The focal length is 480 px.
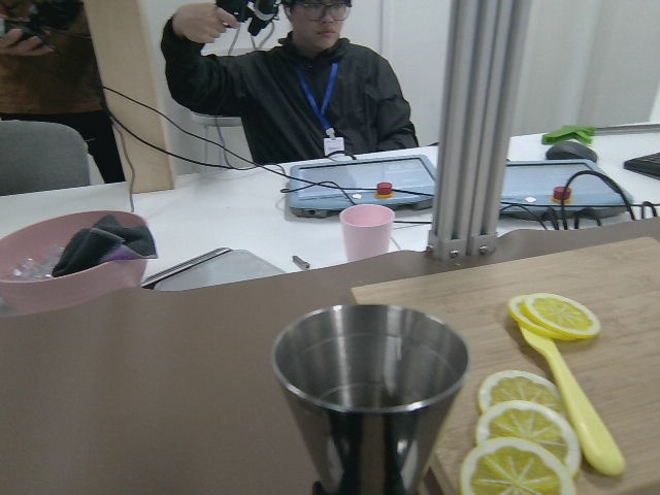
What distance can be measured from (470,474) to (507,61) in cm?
34.1

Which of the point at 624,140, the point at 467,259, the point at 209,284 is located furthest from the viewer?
the point at 624,140

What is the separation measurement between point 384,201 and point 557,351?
53.4 cm

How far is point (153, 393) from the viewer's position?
0.359m

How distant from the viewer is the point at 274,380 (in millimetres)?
367

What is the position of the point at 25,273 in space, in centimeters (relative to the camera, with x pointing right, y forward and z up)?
(-38.7, 60.6, -3.0)

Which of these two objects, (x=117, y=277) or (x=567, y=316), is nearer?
(x=567, y=316)

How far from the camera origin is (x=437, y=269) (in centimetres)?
48.4

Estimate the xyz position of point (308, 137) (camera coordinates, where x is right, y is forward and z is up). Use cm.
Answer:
(-6.2, 136.0, 31.9)

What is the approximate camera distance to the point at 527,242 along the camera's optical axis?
0.523 meters

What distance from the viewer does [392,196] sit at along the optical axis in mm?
857

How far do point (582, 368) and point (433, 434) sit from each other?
0.266 meters

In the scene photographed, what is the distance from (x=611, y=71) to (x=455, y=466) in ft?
8.451

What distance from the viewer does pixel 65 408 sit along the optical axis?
35.0 centimetres

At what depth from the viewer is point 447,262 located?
494mm

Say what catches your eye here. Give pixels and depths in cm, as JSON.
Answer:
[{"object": "pink bowl", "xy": [88, 290], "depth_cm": 55.1}, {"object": "black jacket", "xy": [299, 93], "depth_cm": 135.1}, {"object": "pink cup", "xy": [366, 229], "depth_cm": 64.3}]

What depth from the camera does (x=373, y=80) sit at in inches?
56.63

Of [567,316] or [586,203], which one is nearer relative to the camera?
[567,316]
